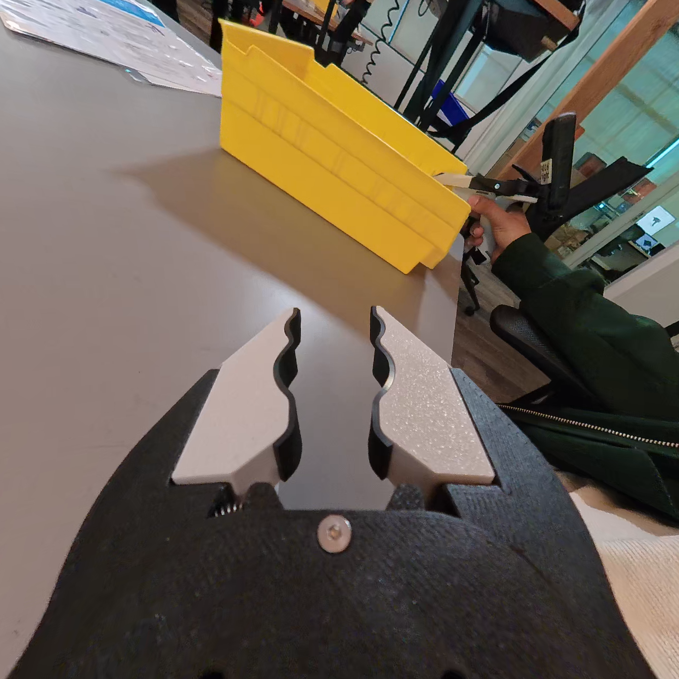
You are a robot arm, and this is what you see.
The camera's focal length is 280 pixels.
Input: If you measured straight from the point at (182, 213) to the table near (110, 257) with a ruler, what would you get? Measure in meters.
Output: 0.077 m
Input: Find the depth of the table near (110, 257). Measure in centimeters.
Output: 18.3 cm
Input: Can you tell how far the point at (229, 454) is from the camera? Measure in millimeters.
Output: 68 mm
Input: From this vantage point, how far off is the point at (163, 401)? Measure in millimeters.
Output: 148 mm
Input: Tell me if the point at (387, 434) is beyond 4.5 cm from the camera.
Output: yes
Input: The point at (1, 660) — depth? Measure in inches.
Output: 3.4 in
